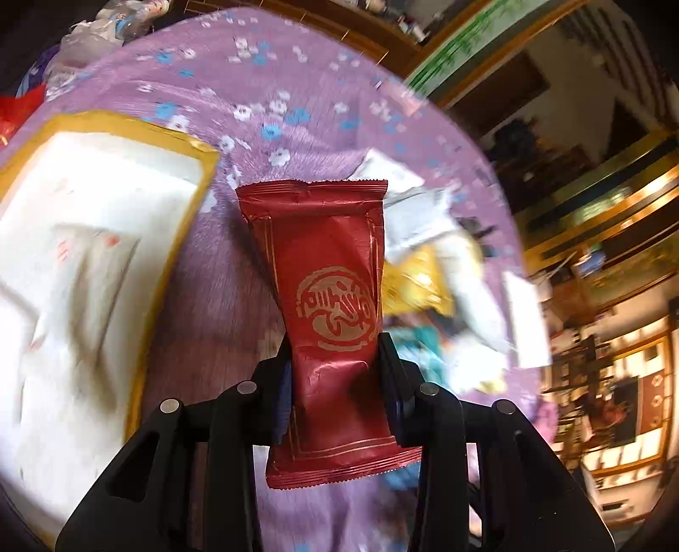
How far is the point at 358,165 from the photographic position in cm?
27.5

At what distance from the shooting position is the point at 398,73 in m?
0.89

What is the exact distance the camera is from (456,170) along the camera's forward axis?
0.48 meters

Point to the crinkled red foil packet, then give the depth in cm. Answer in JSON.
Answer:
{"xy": [327, 305], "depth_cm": 10.9}

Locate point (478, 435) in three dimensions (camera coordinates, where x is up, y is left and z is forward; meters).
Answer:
(-0.050, -0.045, 0.063)

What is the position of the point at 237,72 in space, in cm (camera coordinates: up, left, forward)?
(26.8, 13.0, 24.6)

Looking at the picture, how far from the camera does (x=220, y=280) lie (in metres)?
0.17

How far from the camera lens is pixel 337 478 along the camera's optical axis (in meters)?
0.09

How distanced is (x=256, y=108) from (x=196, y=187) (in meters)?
0.14

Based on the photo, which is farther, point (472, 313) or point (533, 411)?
point (533, 411)

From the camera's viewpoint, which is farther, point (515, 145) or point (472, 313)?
point (515, 145)

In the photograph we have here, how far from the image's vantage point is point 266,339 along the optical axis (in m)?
0.17

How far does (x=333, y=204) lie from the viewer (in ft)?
0.43

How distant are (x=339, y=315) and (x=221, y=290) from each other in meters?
0.10

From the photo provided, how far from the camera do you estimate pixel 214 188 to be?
7.25 inches

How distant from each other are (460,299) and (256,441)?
20.4 cm

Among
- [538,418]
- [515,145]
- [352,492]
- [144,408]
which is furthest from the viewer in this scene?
[515,145]

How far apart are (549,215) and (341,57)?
2.10 meters
